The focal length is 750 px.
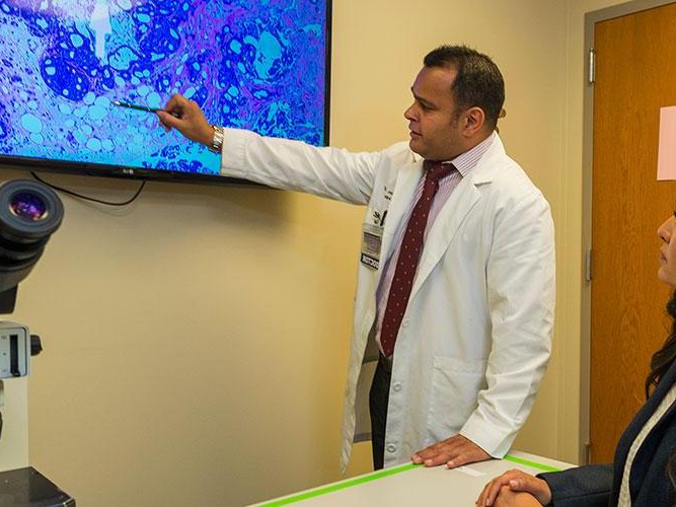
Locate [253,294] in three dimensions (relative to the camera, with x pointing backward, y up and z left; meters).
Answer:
(-2.17, -0.12, 0.24)

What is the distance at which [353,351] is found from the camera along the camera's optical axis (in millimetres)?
1968

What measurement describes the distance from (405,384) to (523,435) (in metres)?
1.39

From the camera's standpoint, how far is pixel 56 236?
177 cm

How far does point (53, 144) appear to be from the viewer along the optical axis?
1.68m

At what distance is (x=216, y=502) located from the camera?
6.93 ft

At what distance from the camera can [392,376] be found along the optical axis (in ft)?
6.06

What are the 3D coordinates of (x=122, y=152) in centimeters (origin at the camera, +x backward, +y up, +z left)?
(-179, 24, 52)

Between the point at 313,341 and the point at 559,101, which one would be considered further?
the point at 559,101

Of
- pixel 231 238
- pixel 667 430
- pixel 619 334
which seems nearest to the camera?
pixel 667 430

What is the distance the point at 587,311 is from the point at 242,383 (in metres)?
1.62

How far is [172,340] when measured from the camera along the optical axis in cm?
200

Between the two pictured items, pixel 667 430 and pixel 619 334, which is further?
pixel 619 334

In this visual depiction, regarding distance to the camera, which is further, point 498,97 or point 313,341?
point 313,341

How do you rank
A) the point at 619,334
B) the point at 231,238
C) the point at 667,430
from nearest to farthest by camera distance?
the point at 667,430
the point at 231,238
the point at 619,334

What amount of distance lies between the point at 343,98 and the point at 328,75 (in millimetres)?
168

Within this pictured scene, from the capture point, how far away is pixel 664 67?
113 inches

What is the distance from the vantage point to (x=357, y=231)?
2.44 meters

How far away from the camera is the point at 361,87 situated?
2421mm

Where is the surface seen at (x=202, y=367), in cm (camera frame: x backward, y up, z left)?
(-207, -32, 38)

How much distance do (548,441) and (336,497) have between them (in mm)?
2090

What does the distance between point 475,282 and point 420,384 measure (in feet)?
0.93

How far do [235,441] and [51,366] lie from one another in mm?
608
